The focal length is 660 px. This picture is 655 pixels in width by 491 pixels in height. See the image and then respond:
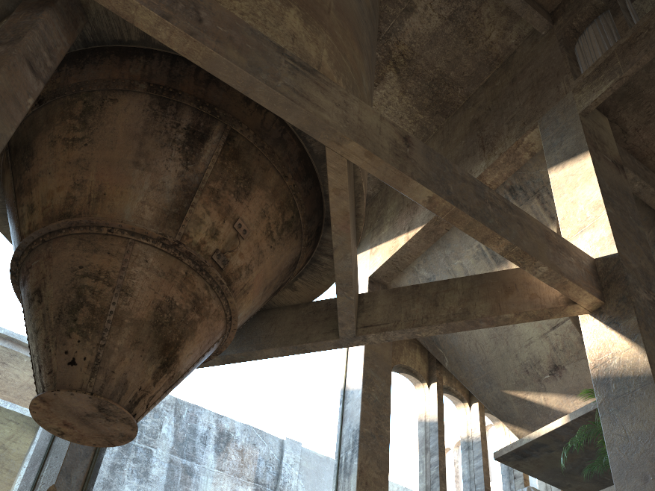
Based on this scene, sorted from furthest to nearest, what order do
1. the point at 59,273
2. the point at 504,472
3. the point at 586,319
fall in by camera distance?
the point at 504,472 → the point at 586,319 → the point at 59,273

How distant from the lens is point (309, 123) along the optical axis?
17.9ft

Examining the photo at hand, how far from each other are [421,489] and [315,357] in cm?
2122

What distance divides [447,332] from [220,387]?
804 inches

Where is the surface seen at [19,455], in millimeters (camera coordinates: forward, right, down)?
(41663, -19971, 13577)

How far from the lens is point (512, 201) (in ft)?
33.1

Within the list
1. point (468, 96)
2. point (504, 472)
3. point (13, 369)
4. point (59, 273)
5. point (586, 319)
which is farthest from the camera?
point (504, 472)

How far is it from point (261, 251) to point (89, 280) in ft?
5.12

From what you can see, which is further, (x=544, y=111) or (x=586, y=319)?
(x=544, y=111)

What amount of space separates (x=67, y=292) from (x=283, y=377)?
75.9 feet

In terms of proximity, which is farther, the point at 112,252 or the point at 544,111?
the point at 544,111

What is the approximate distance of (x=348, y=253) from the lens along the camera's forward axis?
6.40m

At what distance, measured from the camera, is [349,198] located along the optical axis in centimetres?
608

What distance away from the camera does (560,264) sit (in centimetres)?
648

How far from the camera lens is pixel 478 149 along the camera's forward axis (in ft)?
34.7

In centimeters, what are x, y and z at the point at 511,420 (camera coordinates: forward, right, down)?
(1017, 294, 279)

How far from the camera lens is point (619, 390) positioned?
231 inches

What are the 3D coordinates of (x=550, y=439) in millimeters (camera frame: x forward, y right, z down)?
(9273, 3271, 2838)

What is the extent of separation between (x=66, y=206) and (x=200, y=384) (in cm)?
2109

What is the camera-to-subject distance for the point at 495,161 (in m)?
9.95

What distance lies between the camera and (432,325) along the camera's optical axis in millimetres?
7028

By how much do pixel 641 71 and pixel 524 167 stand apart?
194 cm

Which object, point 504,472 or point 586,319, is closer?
point 586,319
